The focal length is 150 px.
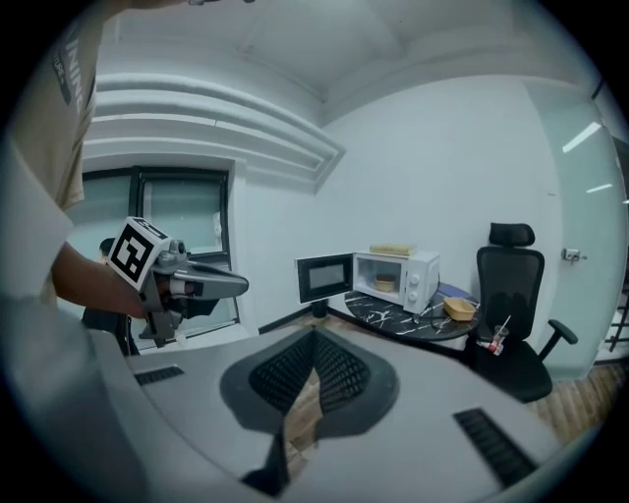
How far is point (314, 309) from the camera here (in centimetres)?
184.0

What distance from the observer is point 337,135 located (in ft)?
4.85

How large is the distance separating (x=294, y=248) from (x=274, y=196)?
597mm

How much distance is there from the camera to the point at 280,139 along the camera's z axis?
47.08 inches

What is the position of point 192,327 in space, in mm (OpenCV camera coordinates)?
(-1295, 802, 1174)

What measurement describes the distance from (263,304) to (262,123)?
1.69 meters

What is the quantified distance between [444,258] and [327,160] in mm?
1584

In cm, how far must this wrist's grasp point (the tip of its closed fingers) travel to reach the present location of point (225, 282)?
13.6

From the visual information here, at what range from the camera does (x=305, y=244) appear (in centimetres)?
176.4

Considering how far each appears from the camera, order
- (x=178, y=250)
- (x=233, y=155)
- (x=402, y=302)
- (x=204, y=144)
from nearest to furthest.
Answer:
(x=178, y=250), (x=402, y=302), (x=204, y=144), (x=233, y=155)

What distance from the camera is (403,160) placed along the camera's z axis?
1040 millimetres

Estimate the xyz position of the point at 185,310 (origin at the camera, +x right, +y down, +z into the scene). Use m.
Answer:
(-0.193, 0.089, 0.168)

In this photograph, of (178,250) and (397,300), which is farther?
(397,300)

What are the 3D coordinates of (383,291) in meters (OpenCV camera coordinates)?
(0.368, 0.221, 0.753)

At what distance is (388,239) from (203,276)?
1325 millimetres

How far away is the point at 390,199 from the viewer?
1.18 metres

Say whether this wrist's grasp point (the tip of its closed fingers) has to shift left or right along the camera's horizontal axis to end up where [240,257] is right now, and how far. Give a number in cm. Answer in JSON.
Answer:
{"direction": "left", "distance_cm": 67.6}

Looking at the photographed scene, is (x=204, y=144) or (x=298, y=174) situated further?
(x=298, y=174)

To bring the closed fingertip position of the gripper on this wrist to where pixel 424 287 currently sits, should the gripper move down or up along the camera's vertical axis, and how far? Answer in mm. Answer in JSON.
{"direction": "down", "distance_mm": 99}

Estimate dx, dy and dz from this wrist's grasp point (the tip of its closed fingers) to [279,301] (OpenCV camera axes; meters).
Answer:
(-0.403, 0.510, 1.479)

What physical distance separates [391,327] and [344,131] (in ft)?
6.22

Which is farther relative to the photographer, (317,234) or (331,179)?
(317,234)

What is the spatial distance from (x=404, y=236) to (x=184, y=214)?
1.98 metres

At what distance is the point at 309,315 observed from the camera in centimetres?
187.5

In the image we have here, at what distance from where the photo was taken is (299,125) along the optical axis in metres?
1.03

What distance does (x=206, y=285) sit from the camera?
162 mm

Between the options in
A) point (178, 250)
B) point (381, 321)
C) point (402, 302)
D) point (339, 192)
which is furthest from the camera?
point (339, 192)
